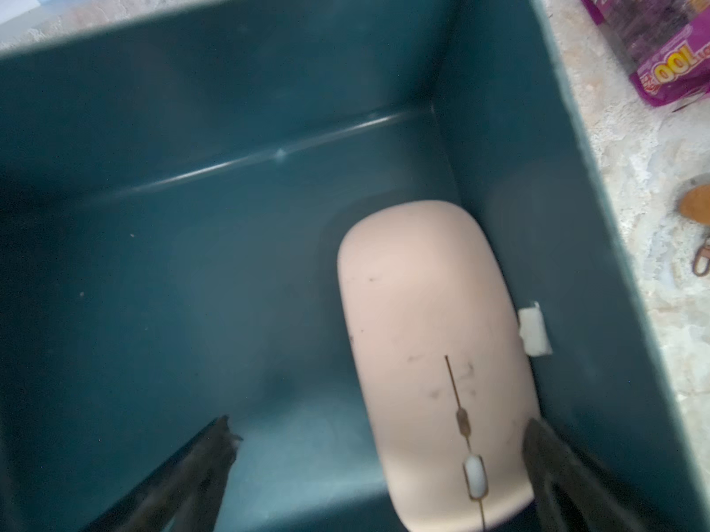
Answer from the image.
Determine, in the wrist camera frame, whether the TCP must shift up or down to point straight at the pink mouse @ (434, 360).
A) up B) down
A
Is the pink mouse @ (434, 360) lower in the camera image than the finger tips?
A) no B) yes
A
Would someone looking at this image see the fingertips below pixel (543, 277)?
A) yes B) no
A
